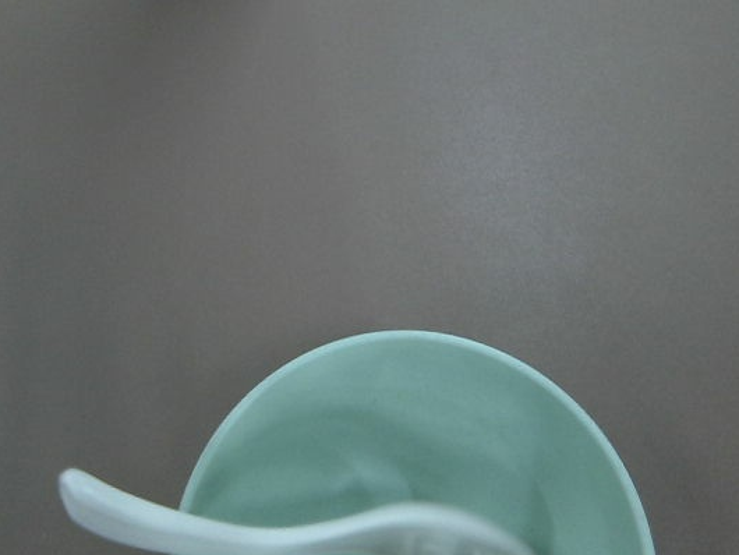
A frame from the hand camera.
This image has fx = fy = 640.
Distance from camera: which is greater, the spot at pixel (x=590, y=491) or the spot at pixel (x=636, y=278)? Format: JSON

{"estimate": "spot at pixel (x=636, y=278)"}

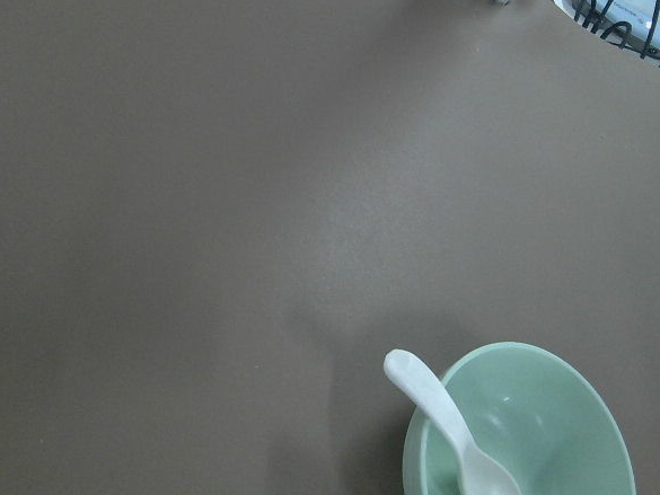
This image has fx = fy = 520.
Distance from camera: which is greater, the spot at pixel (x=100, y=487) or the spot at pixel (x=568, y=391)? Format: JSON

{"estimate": "spot at pixel (x=568, y=391)"}

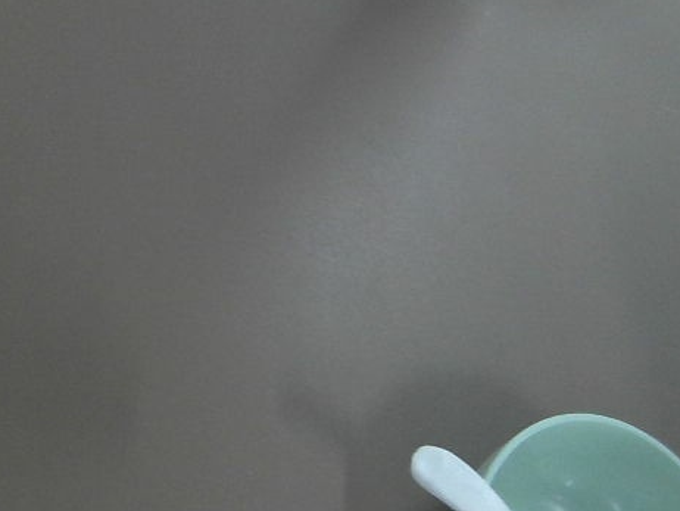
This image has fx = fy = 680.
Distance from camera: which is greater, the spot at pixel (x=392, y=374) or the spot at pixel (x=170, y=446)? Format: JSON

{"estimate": "spot at pixel (x=392, y=374)"}

